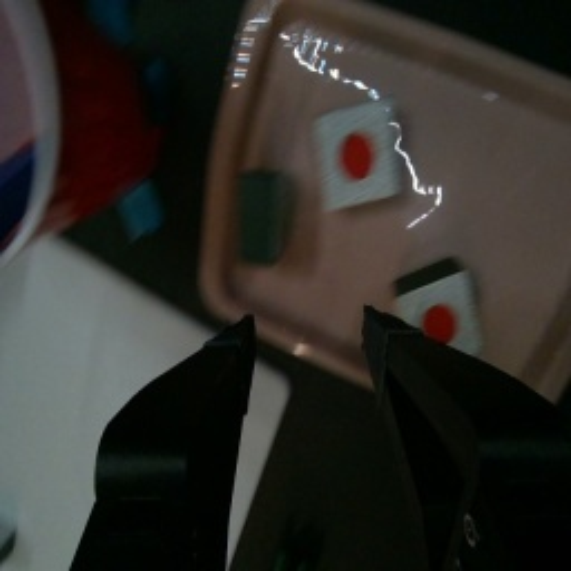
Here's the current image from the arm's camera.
For a two-finger grasp, how wide is the dark block?
0.036 metres

What is the true 3D distance from the pink tray seen at (478, 137) to the dark block seen at (268, 213)?
0.130 metres

I'd like the distance from the camera to the pink tray.
0.202 metres

distance from camera to the dark block?
0.229 metres

